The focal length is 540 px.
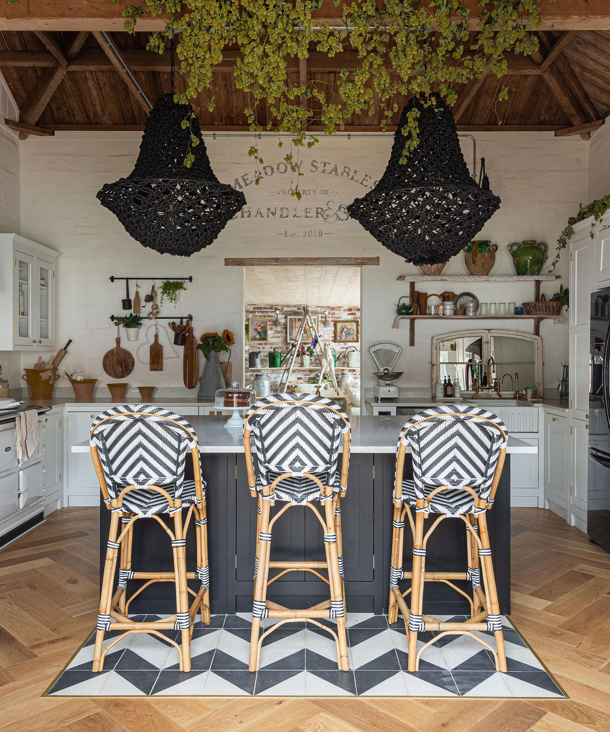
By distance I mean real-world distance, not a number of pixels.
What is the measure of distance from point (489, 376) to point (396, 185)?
11.5ft

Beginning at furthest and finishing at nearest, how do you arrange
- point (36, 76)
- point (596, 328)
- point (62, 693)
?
point (36, 76) > point (596, 328) > point (62, 693)

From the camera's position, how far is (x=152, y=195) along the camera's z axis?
2449mm

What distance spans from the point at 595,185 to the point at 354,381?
5650 millimetres

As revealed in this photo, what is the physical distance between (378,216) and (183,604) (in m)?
1.95

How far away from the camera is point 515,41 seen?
3.25 metres

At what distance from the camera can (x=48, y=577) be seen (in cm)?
330

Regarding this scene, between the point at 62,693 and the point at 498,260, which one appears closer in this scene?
the point at 62,693

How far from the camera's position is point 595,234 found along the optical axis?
398 centimetres

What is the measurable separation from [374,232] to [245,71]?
103 centimetres

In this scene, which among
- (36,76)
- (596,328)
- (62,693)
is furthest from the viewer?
(36,76)

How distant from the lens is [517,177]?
5551 mm

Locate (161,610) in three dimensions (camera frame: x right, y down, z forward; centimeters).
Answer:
(-75, 128, 281)

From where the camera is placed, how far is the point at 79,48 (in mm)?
4805

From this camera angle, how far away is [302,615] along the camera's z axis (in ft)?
7.67

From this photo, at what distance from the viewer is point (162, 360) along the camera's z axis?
5578 millimetres

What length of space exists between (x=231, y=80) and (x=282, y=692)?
5.13 m

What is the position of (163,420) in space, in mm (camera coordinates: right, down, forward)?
(-585, 224, 2223)

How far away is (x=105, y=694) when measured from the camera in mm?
2166

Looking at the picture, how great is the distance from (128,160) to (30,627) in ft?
14.7

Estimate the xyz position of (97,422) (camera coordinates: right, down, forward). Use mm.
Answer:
(-861, 234, 2230)

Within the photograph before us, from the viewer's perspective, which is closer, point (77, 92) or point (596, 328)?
point (596, 328)
